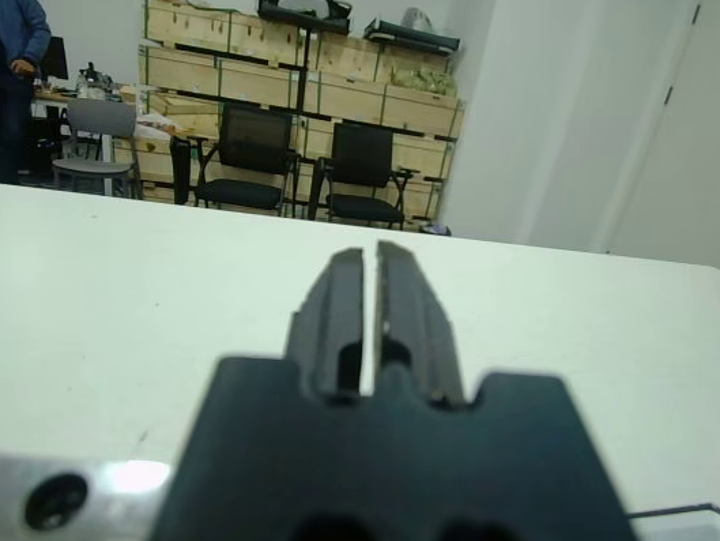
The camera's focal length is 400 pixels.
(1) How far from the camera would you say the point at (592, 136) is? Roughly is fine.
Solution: 246 centimetres
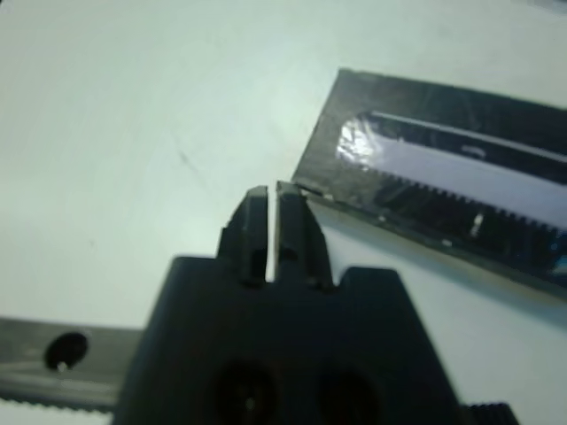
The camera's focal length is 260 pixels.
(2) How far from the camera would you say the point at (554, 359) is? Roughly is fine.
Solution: 9 centimetres
